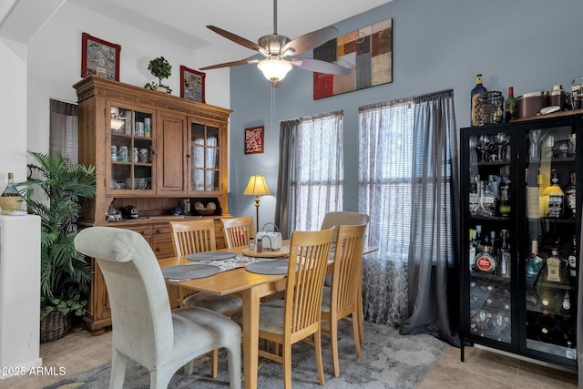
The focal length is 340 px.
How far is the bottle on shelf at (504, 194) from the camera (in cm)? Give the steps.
Edge pixels: (504, 177), (504, 216)
Actual size ≈ 28.1 cm
Apparent size = 216 - 177 = 39 px
Depth = focal length * actual size / apparent size = 340 * 28.1 / 39 = 245.0 cm
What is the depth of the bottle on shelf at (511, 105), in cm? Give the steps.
Edge pixels: (511, 86), (508, 121)
Actual size ≈ 25.3 cm
Apparent size = sqrt((511 - 508)^2 + (121 - 86)^2) = 35 px
Depth = focal length * actual size / apparent size = 340 * 25.3 / 35 = 245.8 cm
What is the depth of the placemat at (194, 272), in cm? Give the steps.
Edge pixels: (162, 275), (220, 269)
Actual size ≈ 33.6 cm
Apparent size = sqrt((220 - 162)^2 + (275 - 269)^2) = 58 px
Depth = focal length * actual size / apparent size = 340 * 33.6 / 58 = 197.0 cm
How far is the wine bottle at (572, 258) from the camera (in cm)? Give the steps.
Edge pixels: (572, 236), (573, 277)
Actual size ≈ 26.2 cm
Apparent size = sqrt((573 - 572)^2 + (277 - 236)^2) = 41 px
Depth = focal length * actual size / apparent size = 340 * 26.2 / 41 = 217.3 cm
